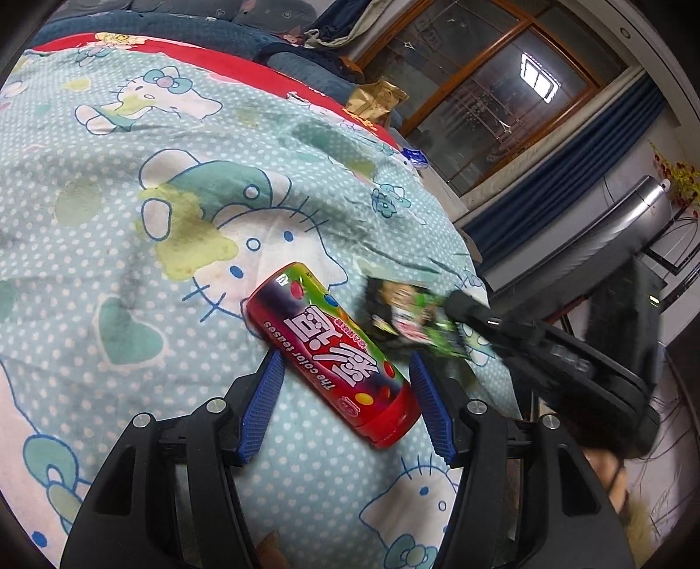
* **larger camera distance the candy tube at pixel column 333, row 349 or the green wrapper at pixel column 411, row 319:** the green wrapper
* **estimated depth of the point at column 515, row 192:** 156.4 centimetres
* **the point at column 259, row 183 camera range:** 12.4 centimetres
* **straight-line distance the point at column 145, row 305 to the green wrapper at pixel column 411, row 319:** 12.8 centimetres
